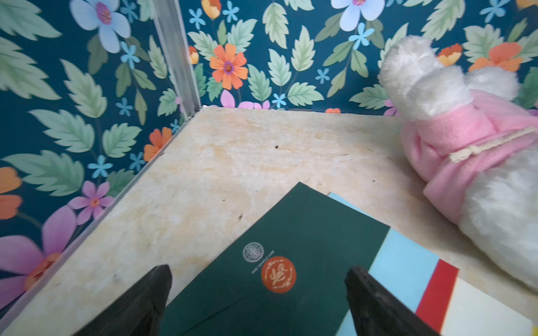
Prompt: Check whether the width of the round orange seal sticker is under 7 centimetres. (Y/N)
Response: Y.

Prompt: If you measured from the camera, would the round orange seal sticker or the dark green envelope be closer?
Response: The round orange seal sticker.

